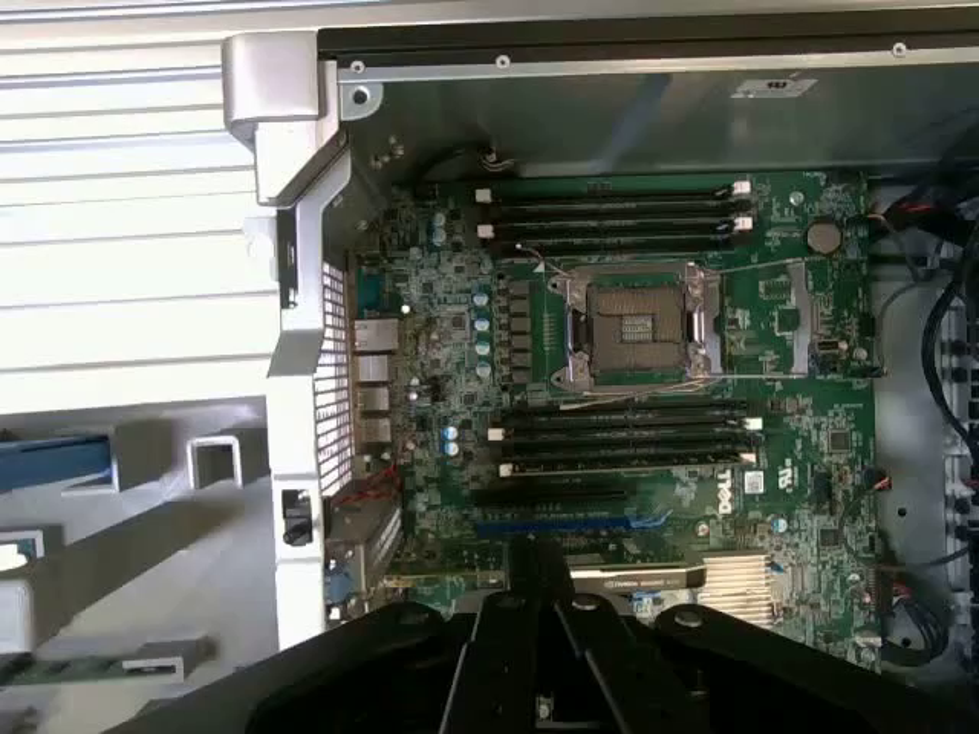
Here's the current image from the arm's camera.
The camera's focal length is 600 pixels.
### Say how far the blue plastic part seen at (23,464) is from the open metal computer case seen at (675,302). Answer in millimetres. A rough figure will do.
349 millimeters

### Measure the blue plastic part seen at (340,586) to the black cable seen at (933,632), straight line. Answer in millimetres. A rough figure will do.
351 millimeters

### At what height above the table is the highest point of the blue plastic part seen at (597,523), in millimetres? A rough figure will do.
27 millimeters

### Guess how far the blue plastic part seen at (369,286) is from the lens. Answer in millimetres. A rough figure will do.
355 millimeters

